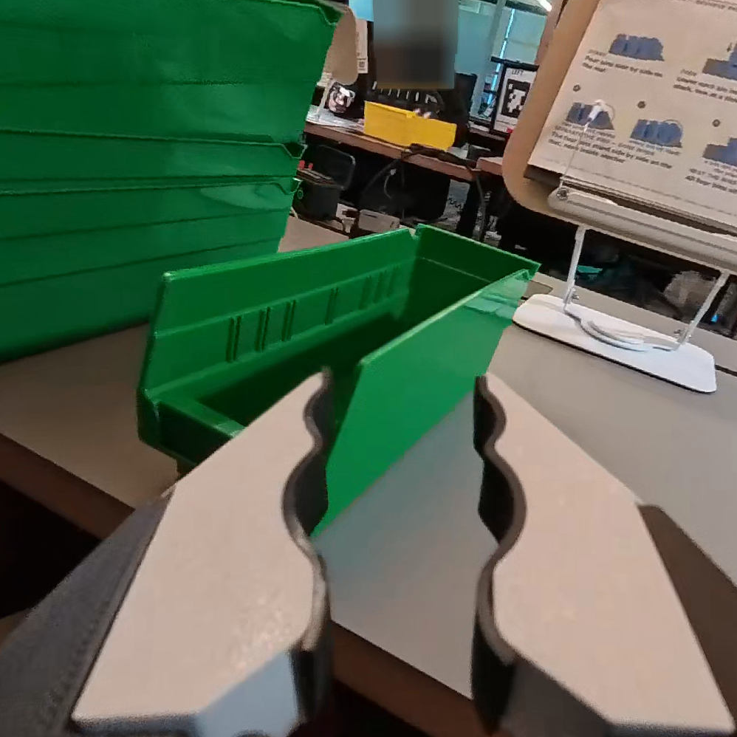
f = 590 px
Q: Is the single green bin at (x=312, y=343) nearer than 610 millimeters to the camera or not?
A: yes
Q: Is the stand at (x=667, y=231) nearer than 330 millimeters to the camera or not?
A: no
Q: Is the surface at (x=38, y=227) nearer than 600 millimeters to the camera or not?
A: yes
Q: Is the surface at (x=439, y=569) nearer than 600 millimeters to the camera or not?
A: yes
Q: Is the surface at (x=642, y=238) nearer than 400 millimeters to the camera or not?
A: no
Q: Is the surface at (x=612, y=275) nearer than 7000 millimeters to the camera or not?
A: yes
